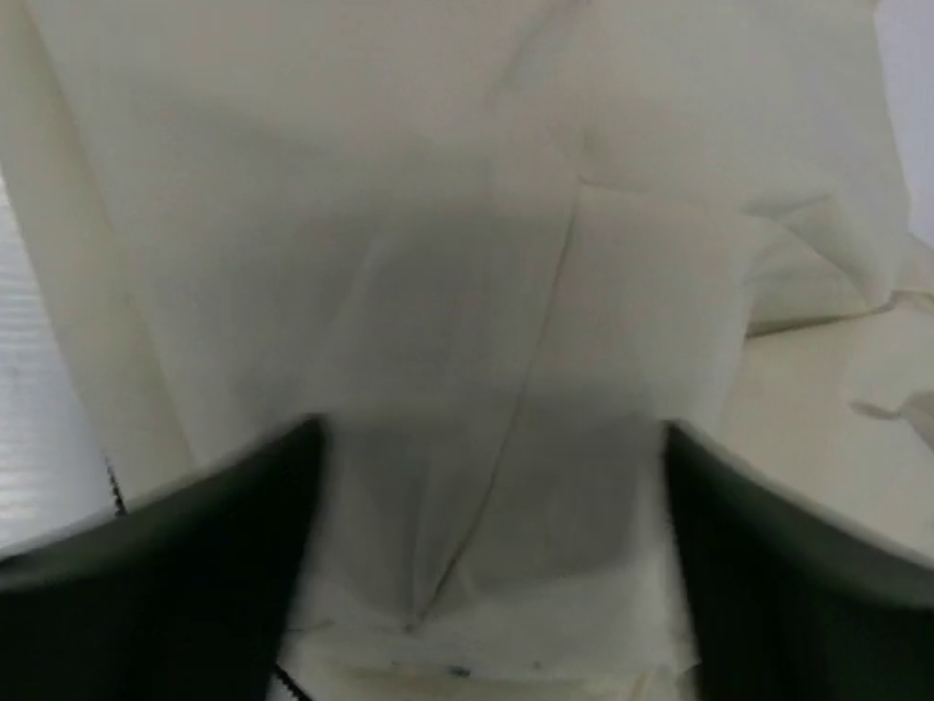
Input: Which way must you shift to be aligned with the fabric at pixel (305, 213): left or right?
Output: Left
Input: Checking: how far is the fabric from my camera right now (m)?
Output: 0.159 meters
